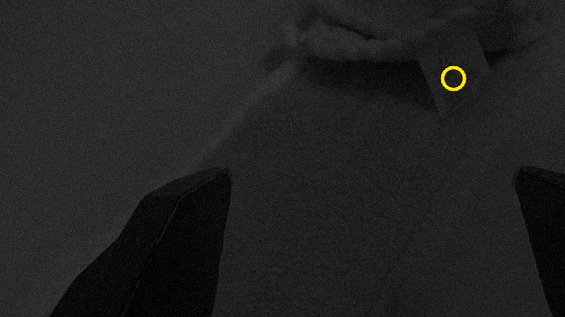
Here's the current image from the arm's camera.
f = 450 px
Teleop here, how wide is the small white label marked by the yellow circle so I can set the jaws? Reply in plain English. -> About 2.6 centimetres across.
